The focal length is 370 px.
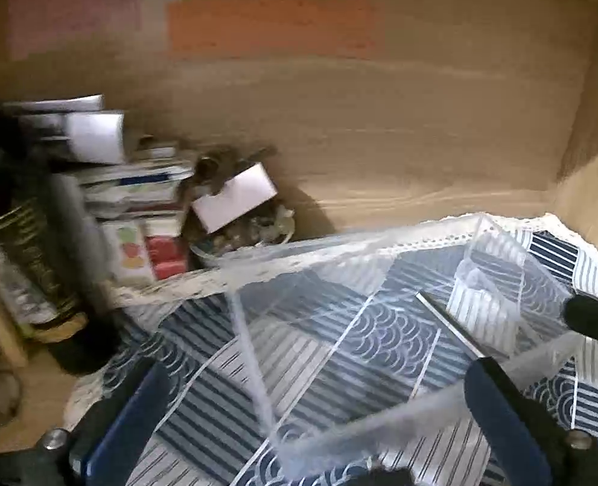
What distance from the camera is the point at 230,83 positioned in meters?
0.334

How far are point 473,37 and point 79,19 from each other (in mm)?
406

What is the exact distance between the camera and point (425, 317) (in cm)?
32.3

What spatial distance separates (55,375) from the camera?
0.261 metres

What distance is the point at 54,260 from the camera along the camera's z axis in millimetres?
213

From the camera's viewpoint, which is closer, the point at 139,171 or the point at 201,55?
the point at 139,171

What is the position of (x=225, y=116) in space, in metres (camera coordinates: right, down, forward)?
(-0.074, -0.127, 0.353)

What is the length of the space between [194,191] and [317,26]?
7.67 inches

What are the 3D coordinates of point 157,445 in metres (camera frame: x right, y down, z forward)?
(-0.101, 0.139, 0.218)

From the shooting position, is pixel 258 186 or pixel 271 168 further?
pixel 271 168

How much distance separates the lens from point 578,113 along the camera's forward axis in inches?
15.36

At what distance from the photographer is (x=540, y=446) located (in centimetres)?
6.2

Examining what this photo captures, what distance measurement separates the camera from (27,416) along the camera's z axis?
22.4cm

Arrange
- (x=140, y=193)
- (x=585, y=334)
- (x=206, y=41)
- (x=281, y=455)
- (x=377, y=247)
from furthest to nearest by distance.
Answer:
1. (x=377, y=247)
2. (x=206, y=41)
3. (x=140, y=193)
4. (x=281, y=455)
5. (x=585, y=334)

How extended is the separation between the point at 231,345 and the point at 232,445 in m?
0.087

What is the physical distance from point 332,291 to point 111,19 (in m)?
0.341

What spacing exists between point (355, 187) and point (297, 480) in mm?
318

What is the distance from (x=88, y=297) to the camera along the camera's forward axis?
26.2 centimetres

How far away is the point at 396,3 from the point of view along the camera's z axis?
0.305 m

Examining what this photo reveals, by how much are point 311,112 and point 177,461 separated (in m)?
0.334

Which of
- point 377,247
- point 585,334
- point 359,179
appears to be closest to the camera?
point 585,334

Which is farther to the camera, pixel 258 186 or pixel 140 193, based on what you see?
pixel 258 186

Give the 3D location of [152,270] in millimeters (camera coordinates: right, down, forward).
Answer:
(-129, 23, 309)
